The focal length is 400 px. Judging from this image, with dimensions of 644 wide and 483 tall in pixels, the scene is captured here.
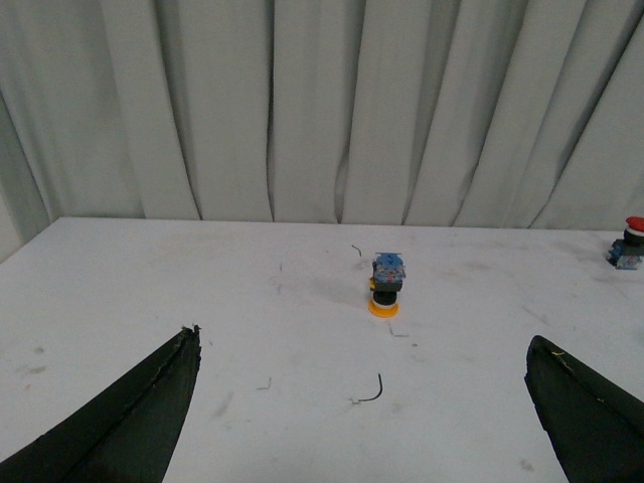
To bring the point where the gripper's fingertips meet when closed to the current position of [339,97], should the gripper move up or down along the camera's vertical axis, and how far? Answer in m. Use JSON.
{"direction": "up", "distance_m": 0.231}

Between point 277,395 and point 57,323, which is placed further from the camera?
point 57,323

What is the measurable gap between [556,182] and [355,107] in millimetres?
362

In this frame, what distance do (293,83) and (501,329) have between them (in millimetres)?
418

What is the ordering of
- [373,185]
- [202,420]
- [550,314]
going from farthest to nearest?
1. [373,185]
2. [550,314]
3. [202,420]

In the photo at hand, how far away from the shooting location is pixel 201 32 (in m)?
0.511

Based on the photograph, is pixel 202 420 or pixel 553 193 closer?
pixel 202 420

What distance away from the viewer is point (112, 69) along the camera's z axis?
1.784ft

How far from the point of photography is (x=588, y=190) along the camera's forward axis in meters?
0.658

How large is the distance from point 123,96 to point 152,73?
55mm

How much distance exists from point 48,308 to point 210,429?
0.284 metres

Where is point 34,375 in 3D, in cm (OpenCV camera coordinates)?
(-28.7, 12.8, 39.7)

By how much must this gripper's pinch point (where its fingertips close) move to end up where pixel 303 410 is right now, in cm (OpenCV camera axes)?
(-2.7, 13.1, 27.3)

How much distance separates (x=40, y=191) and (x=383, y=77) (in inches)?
22.13

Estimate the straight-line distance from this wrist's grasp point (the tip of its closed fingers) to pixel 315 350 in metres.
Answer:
0.354

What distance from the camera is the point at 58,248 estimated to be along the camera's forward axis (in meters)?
0.603

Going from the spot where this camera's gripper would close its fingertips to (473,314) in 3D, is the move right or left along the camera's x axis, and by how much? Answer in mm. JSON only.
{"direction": "right", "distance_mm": 183}

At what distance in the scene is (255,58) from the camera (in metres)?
0.530

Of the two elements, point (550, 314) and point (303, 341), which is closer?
point (303, 341)

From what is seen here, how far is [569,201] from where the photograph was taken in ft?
2.208

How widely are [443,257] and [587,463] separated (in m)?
0.559

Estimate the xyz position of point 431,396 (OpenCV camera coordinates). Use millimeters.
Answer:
(107, 147, 394)

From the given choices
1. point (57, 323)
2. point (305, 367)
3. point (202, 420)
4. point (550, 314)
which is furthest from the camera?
point (550, 314)

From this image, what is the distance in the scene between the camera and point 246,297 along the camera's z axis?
0.519 m

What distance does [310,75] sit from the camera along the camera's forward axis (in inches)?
21.32

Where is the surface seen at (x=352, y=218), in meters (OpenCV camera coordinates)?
(0.052, -0.049, 0.693)

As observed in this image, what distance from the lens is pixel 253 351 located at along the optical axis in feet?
1.436
